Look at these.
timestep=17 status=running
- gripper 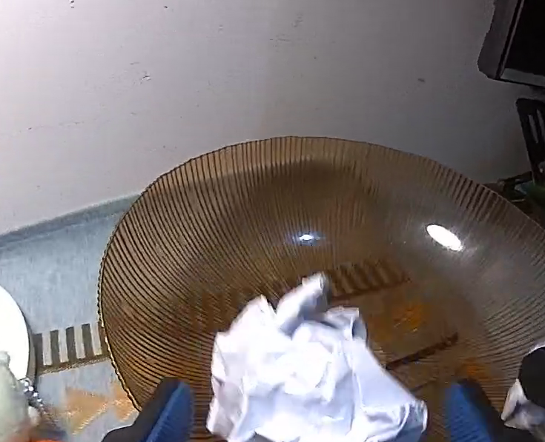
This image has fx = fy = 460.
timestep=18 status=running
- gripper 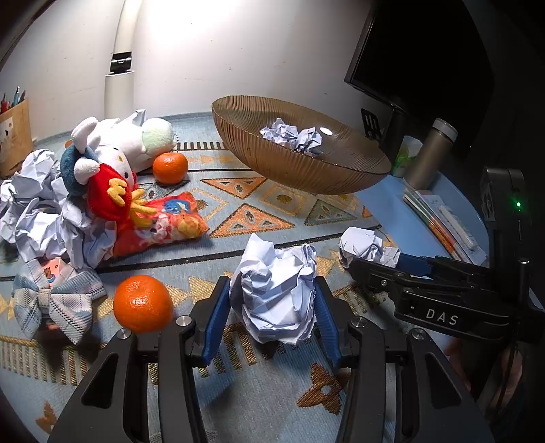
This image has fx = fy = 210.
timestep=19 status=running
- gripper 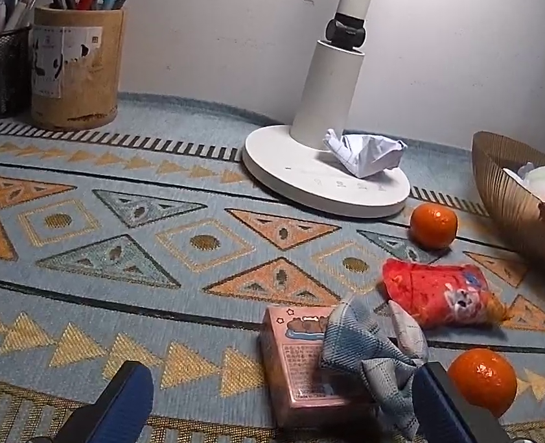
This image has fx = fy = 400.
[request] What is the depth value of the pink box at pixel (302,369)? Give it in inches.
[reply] around 6.2 inches
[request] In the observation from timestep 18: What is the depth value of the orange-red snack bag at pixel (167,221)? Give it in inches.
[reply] around 5.8 inches
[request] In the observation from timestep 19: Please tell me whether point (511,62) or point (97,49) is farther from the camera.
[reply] point (511,62)
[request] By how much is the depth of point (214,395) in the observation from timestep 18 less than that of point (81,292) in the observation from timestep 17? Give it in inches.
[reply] 7.4 inches
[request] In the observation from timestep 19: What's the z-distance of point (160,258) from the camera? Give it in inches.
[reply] around 9.0 inches
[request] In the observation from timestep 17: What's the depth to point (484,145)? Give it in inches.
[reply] around 16.8 inches
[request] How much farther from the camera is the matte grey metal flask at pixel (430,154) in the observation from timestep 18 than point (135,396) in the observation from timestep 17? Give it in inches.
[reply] 8.7 inches
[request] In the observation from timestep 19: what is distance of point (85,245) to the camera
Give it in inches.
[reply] around 8.8 inches
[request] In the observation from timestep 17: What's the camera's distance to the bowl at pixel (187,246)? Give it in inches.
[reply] around 10.8 inches
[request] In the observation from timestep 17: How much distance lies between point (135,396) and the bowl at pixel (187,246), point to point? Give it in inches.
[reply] around 5.1 inches
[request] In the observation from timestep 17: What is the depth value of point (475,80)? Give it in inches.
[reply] around 14.6 inches
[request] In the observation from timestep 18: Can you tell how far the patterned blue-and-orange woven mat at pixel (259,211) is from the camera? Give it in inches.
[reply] around 8.6 inches
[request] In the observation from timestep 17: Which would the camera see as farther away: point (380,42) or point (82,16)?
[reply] point (380,42)
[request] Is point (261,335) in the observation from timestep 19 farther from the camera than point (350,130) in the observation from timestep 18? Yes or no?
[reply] no
